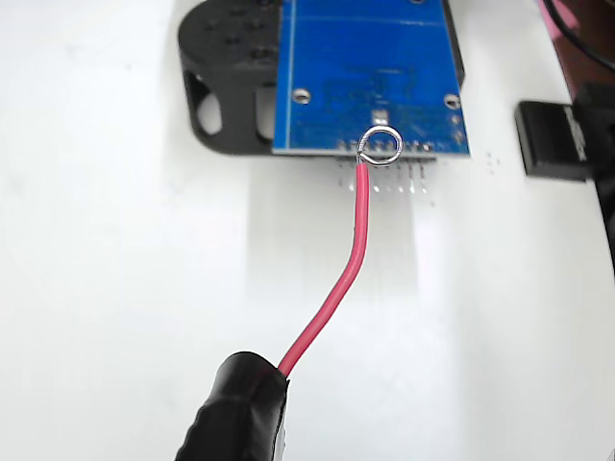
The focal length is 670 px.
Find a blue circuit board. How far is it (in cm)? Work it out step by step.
Position in the image: (363, 57)
Endpoints: (278, 77), (455, 77)
Span in pixels = 455 - 278 = 177 px
Actual span ≈ 8.8 cm
Distance = focal length * actual span / span in pixels = 670 * 8.8 / 177 = 33.3 cm
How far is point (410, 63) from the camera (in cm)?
32.0
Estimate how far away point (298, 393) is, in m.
0.310
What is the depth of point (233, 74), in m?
0.325
